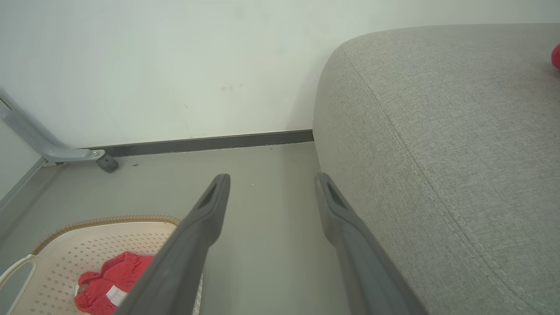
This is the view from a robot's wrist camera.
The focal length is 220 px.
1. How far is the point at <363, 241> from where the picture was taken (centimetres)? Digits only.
7.1
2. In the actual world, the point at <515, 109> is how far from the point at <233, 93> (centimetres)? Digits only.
52.3
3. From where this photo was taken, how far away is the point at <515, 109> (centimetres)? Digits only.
18.4
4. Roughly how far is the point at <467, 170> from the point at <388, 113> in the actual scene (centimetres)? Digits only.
10.1
